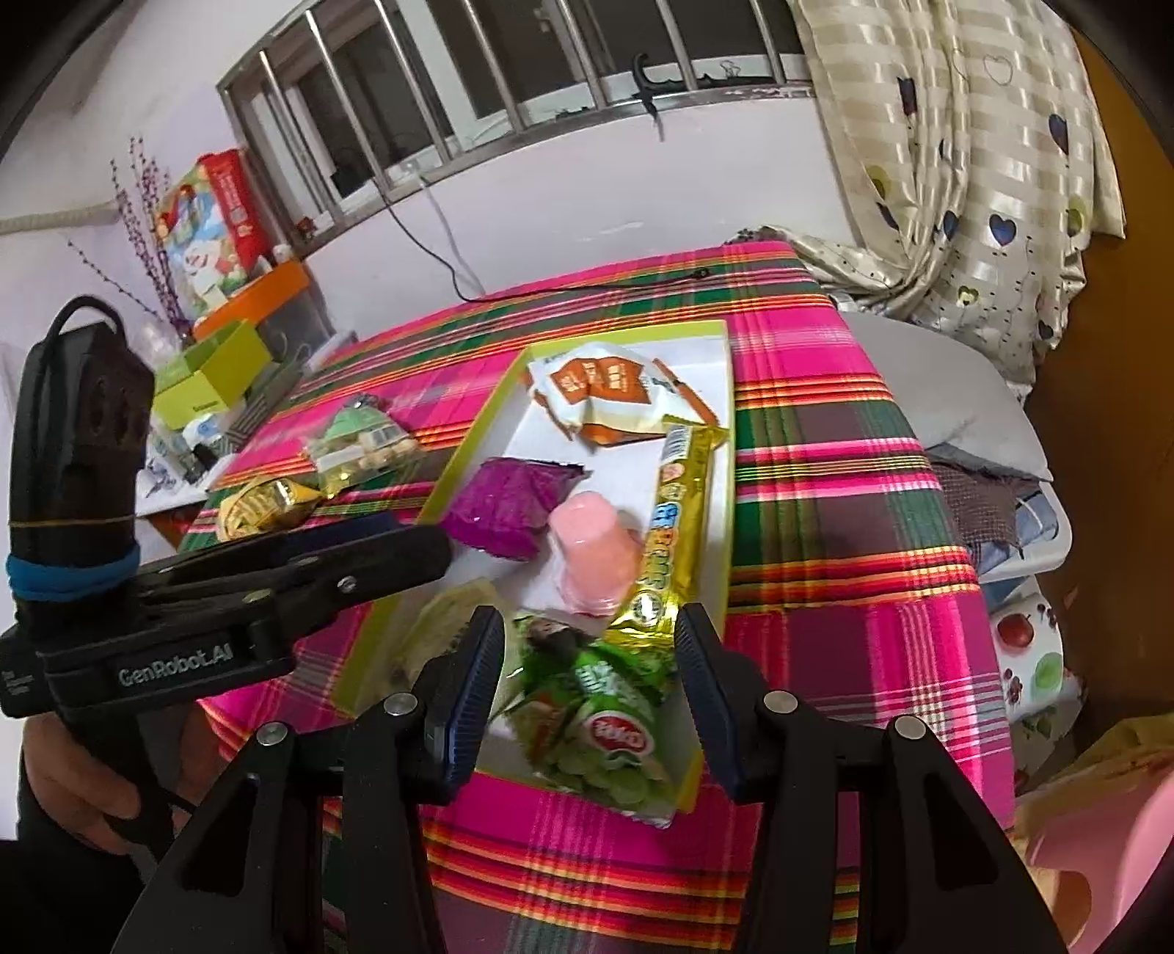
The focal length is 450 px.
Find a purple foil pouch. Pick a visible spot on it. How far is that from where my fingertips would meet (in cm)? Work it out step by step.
Where the fingertips would meet: at (589, 624), depth ≈ 12.9 cm
Purple foil pouch: at (499, 511), depth ≈ 21.4 cm
Ahead = object depth - fingertip depth = 21.4 - 12.9 = 8.5 cm
Right of the fingertips ≈ -4.3 cm
Down from the fingertips ≈ -3.1 cm
Straight-line distance = sqrt(ahead^2 + right^2 + down^2) = sqrt(8.5^2 + (-4.3)^2 + (-3.1)^2) = 10.0 cm
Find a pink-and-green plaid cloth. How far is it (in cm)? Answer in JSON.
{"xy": [858, 607], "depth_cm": 15.6}
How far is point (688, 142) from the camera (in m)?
0.508
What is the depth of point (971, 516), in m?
0.393
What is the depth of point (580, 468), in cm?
24.2
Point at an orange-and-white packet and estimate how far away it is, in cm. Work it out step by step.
Location: (601, 392)
Edge pixels: (611, 344), (629, 441)
Size in pixels = sqrt((629 - 611)^2 + (441 - 344)^2) = 99 px
Real size ≈ 5.7 cm
Distance = focal length * real size / size in pixels = 450 * 5.7 / 99 = 25.9 cm
